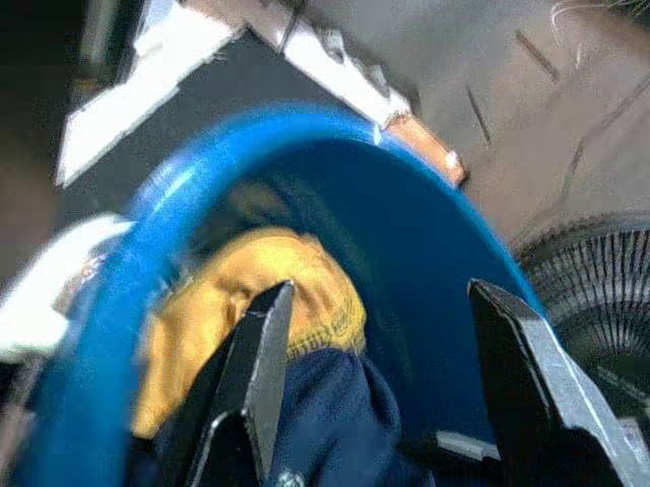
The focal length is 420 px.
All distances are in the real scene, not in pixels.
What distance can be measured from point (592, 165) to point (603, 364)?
0.624 metres

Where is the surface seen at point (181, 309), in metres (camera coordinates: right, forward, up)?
(-0.076, 0.215, -0.034)

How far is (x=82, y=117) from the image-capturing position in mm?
793

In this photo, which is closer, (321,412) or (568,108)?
(321,412)

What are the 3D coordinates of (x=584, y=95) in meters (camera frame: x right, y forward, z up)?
(0.619, 0.997, 0.360)

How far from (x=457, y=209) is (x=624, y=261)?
0.217m

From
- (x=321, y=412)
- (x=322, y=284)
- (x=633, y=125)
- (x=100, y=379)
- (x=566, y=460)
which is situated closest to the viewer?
(x=566, y=460)

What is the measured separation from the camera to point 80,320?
0.338 ft

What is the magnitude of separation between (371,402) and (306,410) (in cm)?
5.4

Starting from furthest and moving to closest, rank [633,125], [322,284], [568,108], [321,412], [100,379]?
[568,108]
[633,125]
[322,284]
[321,412]
[100,379]

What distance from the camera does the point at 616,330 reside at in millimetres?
396

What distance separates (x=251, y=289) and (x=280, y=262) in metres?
0.026

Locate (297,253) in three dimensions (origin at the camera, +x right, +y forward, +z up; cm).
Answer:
(-1.9, 25.9, -0.5)

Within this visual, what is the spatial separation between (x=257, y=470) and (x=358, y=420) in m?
0.150

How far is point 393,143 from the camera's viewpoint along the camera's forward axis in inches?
9.80

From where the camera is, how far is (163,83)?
0.993 m

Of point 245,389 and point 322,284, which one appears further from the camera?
point 322,284

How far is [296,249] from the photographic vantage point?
0.262m

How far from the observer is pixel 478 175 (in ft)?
4.029

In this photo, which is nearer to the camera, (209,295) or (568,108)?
(209,295)

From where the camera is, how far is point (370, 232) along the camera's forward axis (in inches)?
11.78

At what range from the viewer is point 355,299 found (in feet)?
0.991
